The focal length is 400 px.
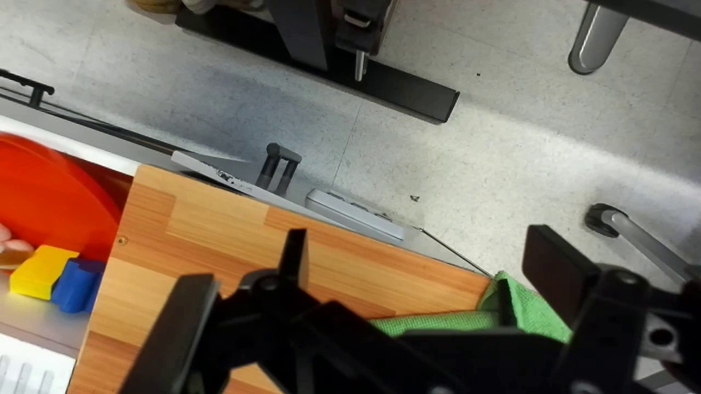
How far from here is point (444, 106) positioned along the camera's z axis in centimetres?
84.9

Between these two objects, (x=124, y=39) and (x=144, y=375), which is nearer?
(x=144, y=375)

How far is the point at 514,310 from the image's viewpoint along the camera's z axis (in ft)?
0.957

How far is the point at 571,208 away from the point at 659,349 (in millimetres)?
870

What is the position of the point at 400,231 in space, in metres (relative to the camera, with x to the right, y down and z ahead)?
(0.053, 0.037, 0.426)

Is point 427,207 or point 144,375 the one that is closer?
point 144,375

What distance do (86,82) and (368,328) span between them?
1035 millimetres

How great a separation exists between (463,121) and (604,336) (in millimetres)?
843

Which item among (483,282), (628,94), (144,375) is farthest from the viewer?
(628,94)

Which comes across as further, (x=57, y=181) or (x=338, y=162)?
(x=338, y=162)

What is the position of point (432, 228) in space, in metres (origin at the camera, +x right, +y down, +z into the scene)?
(0.187, 0.070, 0.902)

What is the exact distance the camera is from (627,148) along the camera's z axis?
2.884ft

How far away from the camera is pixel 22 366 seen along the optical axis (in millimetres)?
322

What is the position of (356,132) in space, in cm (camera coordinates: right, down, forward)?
(1.6, -14.4, 89.1)

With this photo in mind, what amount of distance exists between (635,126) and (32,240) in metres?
1.069

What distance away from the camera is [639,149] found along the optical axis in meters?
0.878

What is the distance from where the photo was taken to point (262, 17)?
0.850 metres

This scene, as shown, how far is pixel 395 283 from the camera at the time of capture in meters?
0.311

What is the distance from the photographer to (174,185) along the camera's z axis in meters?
0.311

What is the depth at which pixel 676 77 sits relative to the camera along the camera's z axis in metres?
0.870

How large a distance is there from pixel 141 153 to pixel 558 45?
0.863 meters

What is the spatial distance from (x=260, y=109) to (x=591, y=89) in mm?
723

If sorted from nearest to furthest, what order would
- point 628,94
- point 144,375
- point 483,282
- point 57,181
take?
point 144,375 < point 483,282 < point 57,181 < point 628,94
